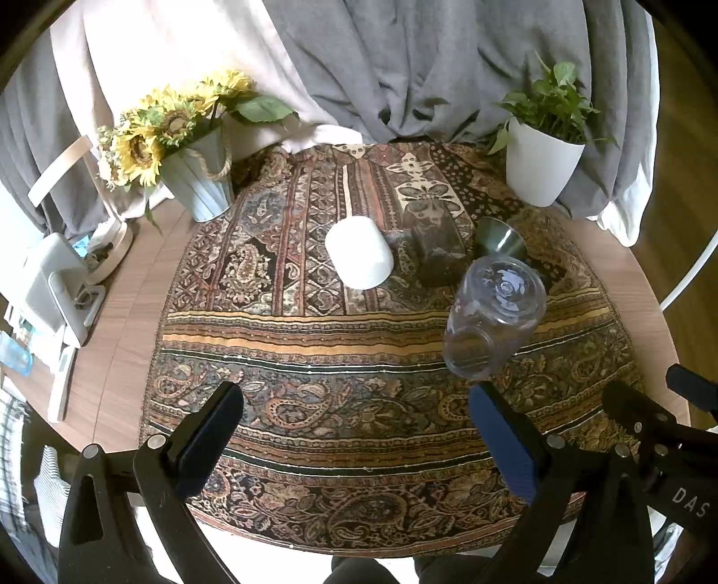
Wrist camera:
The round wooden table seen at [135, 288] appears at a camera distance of 38.2 cm.
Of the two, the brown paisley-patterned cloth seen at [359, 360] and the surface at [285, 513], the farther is the brown paisley-patterned cloth seen at [359, 360].
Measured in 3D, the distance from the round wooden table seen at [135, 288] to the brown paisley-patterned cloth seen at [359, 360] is 42.6 cm.
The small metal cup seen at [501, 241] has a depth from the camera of 28.9 cm.
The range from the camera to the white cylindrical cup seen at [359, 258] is 28.6 cm.
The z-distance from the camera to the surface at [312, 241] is 38.1 cm.
